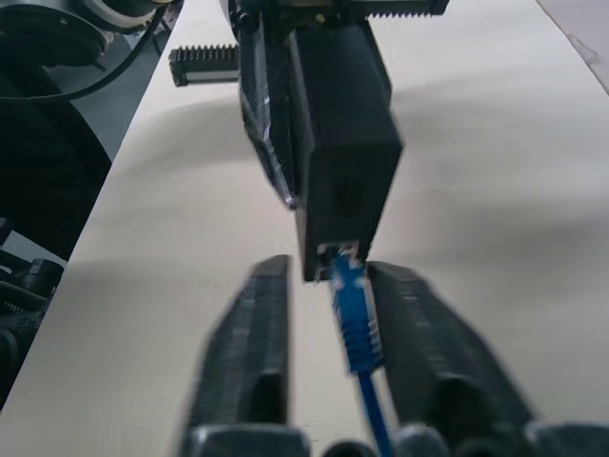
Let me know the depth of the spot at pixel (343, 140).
7.6cm

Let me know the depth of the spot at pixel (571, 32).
28.2cm

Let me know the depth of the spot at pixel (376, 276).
9.6cm

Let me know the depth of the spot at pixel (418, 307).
7.4cm

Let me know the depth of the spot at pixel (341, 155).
7.7cm

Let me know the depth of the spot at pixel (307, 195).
8.4cm

